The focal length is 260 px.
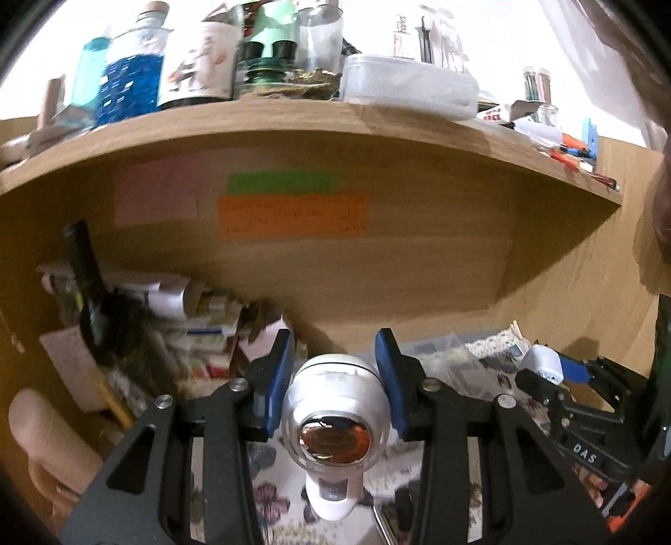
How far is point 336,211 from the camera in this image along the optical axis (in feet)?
1.131

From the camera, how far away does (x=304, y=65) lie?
0.550 ft

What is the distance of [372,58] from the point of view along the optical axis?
78 millimetres

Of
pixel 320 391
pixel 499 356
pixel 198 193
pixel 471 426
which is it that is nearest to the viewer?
pixel 471 426

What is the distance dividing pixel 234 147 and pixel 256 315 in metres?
0.220

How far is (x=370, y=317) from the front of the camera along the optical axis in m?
0.436

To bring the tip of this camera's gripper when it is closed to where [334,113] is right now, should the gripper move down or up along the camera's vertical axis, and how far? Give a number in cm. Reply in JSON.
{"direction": "up", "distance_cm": 10.6}

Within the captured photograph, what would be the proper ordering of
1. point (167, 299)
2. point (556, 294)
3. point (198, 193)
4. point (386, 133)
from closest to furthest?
point (386, 133)
point (167, 299)
point (198, 193)
point (556, 294)

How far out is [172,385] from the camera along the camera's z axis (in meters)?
0.249

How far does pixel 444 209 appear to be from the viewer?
0.373 metres

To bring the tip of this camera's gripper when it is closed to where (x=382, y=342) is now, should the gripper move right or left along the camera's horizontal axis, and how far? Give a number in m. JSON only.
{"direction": "right", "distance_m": 0.020}

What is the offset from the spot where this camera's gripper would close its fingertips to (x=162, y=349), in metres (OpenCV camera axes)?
(-0.195, 0.054, 0.103)

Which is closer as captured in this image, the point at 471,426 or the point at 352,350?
the point at 471,426

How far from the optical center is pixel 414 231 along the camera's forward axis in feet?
1.249

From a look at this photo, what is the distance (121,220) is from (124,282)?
153 mm

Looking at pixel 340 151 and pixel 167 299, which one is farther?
pixel 340 151

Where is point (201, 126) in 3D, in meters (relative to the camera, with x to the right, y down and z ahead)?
(-0.061, -0.066, 0.093)

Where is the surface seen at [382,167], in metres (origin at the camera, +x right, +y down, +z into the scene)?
(0.064, -0.141, 0.326)

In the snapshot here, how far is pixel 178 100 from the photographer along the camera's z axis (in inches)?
4.09

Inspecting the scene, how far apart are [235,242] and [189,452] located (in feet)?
1.012

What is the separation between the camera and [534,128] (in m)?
0.166

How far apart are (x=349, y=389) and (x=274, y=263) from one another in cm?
29.6

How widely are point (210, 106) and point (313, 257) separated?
288 millimetres

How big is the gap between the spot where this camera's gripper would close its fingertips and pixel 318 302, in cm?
27.4

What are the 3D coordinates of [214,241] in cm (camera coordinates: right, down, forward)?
(-16.8, -4.0, 32.9)

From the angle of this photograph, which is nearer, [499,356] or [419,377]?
[419,377]

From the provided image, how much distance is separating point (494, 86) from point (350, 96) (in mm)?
428
